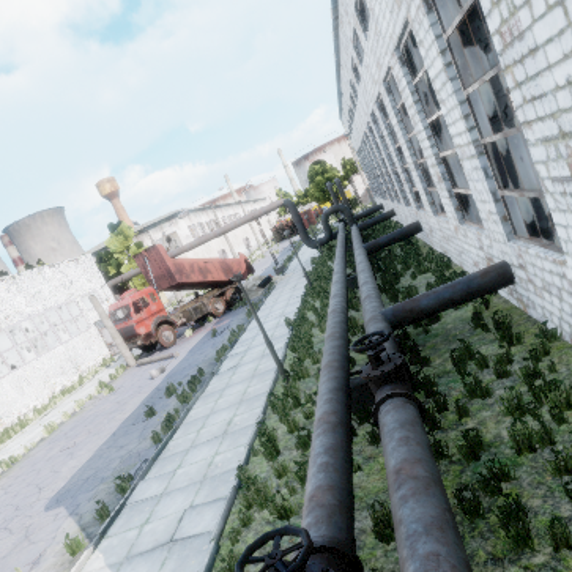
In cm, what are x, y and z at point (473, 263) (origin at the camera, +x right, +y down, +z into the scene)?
(563, -59, 1527)

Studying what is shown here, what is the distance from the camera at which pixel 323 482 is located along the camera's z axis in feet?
18.6

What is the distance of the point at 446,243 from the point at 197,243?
84.6ft

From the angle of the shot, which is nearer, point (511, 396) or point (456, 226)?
point (511, 396)

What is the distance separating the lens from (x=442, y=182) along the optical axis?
49.4 ft

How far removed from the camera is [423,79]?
1493 centimetres

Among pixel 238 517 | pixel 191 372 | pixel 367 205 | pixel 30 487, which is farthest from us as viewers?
pixel 367 205

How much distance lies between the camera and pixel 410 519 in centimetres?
445

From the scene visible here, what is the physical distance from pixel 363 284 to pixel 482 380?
686 centimetres

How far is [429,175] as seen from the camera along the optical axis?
64.6 ft

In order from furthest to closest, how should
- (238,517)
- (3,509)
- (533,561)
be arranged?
1. (3,509)
2. (238,517)
3. (533,561)

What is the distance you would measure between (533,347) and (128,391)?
60.4 feet

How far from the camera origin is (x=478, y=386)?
867 cm

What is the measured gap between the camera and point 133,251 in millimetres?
46838

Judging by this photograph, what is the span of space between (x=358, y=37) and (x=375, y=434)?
59.7 feet

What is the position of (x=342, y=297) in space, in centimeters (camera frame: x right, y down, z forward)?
(176, 41, 1570)

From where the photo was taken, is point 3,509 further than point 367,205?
No

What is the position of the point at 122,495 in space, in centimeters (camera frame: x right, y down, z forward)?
(-377, 485, 1121)

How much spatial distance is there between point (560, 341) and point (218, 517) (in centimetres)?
702

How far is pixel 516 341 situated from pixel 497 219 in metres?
2.59

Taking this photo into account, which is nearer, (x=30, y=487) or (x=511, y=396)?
(x=511, y=396)

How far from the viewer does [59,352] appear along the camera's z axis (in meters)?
32.5

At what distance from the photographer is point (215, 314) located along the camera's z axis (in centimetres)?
3246
